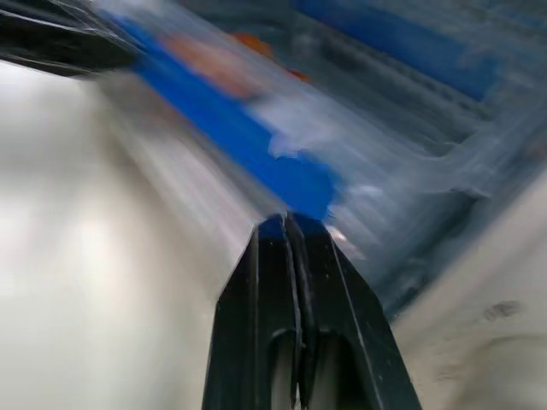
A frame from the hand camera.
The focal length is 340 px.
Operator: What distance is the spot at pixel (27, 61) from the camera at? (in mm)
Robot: 111
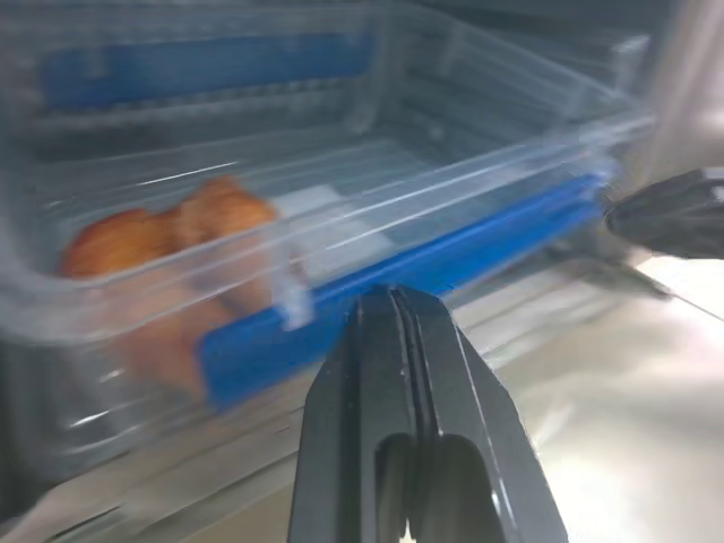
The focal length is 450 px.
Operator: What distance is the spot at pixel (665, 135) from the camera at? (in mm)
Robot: 187
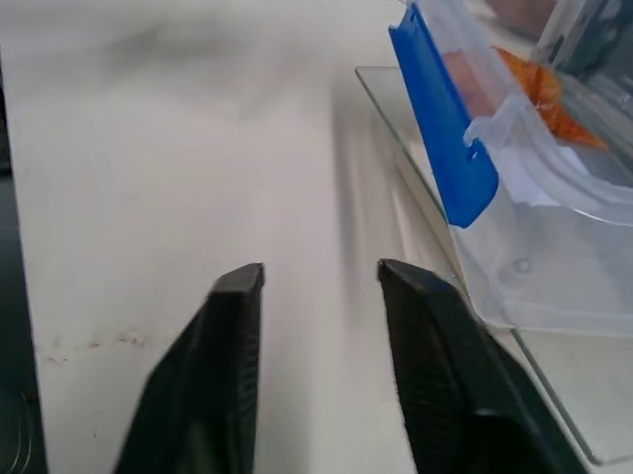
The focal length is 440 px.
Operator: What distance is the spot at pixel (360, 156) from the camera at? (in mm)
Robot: 267
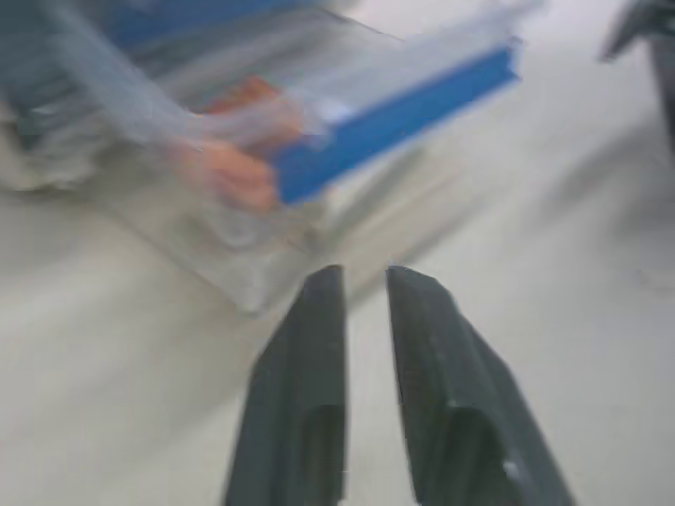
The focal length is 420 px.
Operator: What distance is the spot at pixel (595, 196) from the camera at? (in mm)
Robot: 245
